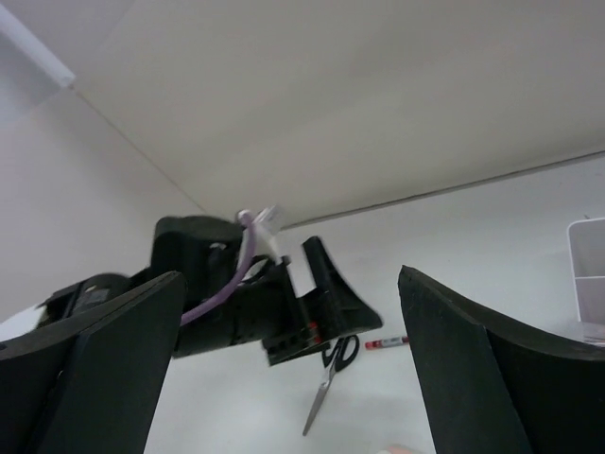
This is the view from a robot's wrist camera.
From the lens, point column 269, row 242 is about 38.4 centimeters away.
The actual distance between point column 133, row 200 and point column 36, row 302 is close to 30.8 centimeters.
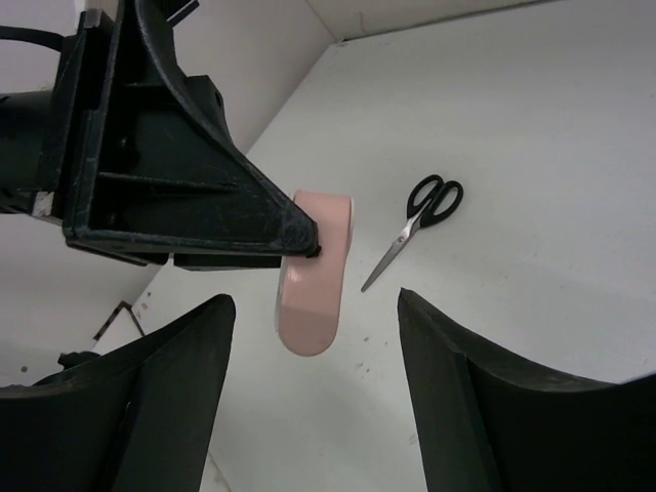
From the lens, point column 532, row 35 is about 50.0 centimeters away.
The actual distance between point column 532, row 35 and point column 383, row 400 is close to 47.2 centimeters.
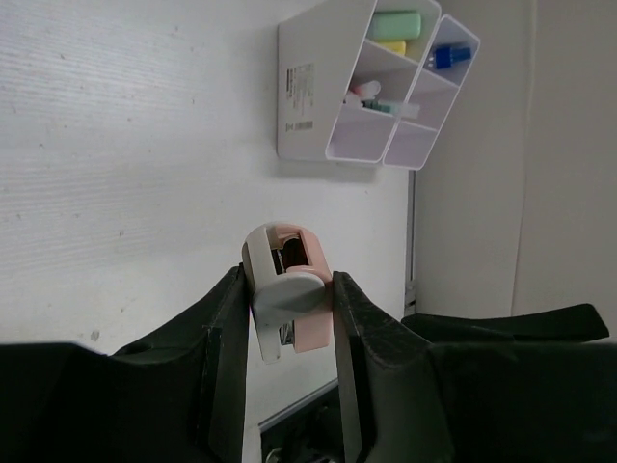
From the lens, point column 115, row 180 is about 29.5 centimeters away.
The actual distance between point column 405, row 163 and point column 115, row 180 is close to 33.1 centimeters.
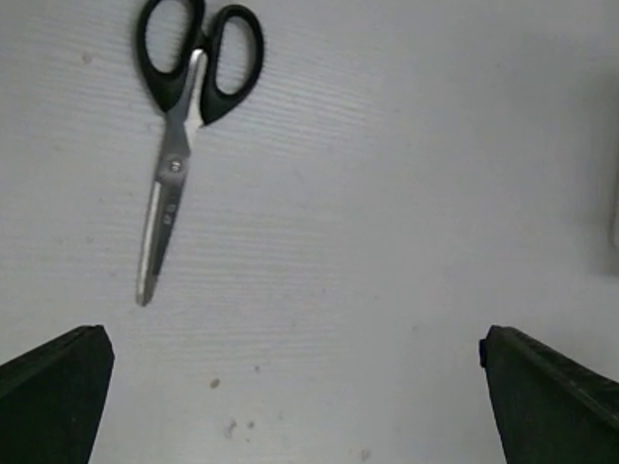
From the lens, point column 95, row 250 is about 30.1 centimeters away.
The actual distance between point column 248, row 26 and point column 95, row 250 is close to 13.7 centimeters.
